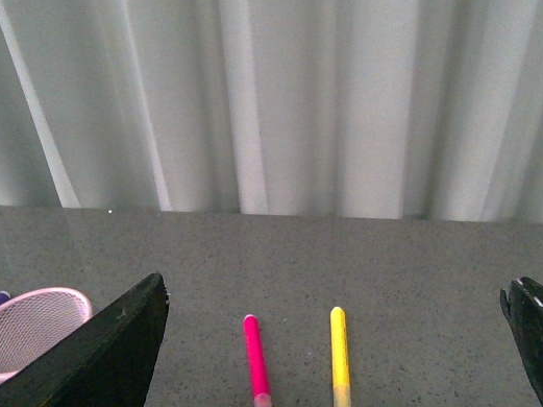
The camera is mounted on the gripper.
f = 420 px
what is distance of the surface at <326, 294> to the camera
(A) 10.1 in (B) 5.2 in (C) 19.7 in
(C) 19.7 in

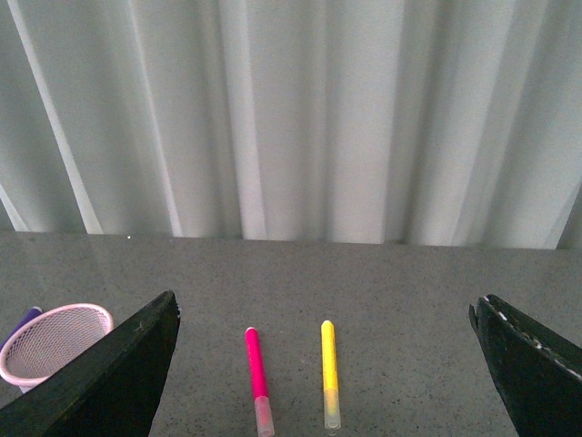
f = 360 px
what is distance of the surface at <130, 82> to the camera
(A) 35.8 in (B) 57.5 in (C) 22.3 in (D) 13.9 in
(C) 22.3 in

